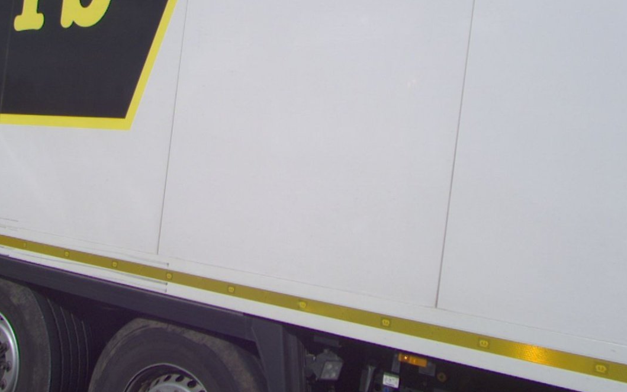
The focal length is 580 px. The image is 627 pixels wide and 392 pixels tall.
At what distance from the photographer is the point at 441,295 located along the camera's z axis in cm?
198

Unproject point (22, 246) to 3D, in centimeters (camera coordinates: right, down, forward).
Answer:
(-150, 25, 287)

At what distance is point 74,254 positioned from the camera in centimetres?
265

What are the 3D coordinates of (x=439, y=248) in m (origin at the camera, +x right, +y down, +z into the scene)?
(0.42, 0.17, 2.03)

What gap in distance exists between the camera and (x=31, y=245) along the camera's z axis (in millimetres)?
2860

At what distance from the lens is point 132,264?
248 cm

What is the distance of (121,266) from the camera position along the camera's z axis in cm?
302

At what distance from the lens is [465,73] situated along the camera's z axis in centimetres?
204

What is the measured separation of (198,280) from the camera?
2.52 metres

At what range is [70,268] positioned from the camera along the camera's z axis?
2996 mm

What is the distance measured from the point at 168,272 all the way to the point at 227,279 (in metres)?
0.28

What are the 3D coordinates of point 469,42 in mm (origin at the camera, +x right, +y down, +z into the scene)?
(506, -482, 2021)

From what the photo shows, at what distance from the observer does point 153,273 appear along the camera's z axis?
2.40 m
